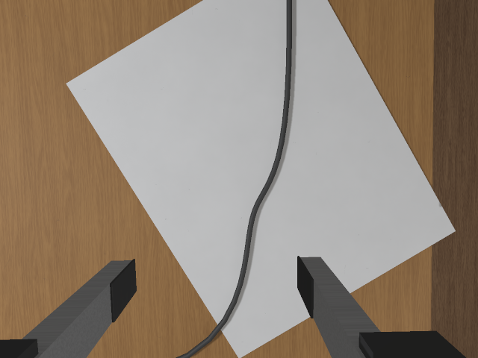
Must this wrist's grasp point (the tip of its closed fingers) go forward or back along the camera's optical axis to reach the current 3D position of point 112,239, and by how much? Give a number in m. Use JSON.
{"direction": "forward", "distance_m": 0.235}

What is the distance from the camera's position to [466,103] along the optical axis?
1.140m

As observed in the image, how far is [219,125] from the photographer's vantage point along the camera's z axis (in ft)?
1.206

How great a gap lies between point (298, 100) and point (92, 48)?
261mm

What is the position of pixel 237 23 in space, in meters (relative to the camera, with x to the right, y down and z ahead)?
(-0.001, -0.191, 0.361)

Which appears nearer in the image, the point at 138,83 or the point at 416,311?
the point at 138,83

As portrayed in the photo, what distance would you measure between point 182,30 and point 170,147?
0.143m

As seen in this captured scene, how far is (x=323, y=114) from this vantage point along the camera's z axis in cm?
37.0

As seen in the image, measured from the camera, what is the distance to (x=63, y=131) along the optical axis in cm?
36.6

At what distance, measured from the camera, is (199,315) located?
38.4cm

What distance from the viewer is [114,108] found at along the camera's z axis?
364 mm

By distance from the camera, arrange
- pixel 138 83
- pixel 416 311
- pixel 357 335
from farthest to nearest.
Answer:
1. pixel 416 311
2. pixel 138 83
3. pixel 357 335

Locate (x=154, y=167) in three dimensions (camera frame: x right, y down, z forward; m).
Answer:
(-0.105, -0.014, 0.369)

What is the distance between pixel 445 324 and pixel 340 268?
1.172 metres

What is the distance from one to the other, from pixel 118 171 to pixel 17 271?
18.2cm

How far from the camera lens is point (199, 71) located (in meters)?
0.363

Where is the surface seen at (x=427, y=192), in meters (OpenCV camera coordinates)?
(0.241, 0.018, 0.379)

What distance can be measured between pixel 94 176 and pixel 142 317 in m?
0.193

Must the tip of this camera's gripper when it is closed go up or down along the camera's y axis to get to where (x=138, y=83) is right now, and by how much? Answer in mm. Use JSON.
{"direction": "up", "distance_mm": 163}

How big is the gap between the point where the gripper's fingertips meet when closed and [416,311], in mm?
374

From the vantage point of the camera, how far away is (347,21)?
366 millimetres

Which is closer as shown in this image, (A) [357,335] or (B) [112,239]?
(A) [357,335]

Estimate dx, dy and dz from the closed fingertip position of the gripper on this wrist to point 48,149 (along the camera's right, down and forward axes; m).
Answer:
(-0.227, -0.083, 0.227)

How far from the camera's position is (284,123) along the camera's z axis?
0.363m

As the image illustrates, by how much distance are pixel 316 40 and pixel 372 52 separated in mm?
73

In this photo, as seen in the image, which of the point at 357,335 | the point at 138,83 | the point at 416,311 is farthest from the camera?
the point at 416,311
